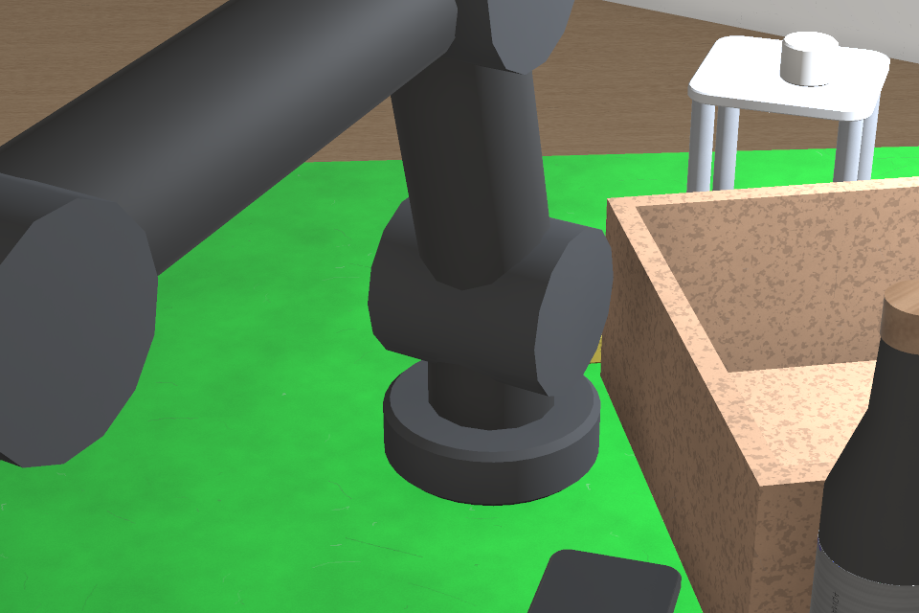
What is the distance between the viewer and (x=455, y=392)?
0.971 m

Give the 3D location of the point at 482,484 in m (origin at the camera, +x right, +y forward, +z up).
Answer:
(0.013, 0.961, -0.096)

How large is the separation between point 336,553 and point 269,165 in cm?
29.8

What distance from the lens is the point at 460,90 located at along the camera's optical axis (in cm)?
84.6

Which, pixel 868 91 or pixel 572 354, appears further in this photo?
pixel 868 91

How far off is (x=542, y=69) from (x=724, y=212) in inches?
99.35

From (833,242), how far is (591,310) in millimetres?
178

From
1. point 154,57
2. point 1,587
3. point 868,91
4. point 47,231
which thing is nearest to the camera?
point 47,231

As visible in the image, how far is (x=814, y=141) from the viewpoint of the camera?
320.4 centimetres

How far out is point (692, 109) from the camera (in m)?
1.179

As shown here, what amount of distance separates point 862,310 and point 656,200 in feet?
0.507

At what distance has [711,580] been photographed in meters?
0.868

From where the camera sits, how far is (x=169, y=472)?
1.003 m

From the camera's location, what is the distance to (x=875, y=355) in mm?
1101

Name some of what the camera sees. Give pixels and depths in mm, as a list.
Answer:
- cylinder (808, 58): 1162 mm

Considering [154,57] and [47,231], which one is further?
[154,57]

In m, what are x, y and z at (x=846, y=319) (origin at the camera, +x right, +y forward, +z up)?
(0.236, 1.085, -0.008)

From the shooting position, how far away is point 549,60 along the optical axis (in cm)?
356.8
